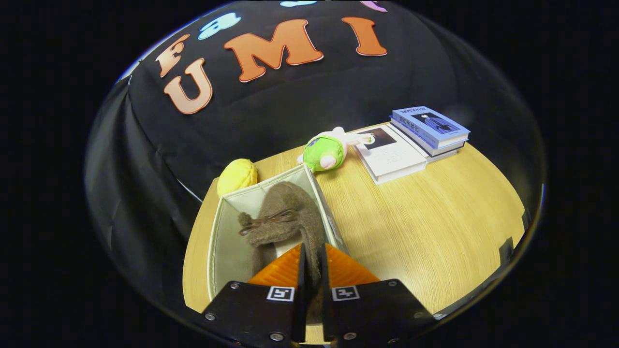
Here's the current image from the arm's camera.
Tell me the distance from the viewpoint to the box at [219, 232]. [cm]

21.7

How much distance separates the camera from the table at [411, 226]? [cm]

27.9

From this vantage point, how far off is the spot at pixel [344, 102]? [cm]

62.7

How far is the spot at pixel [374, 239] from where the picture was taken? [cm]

29.0

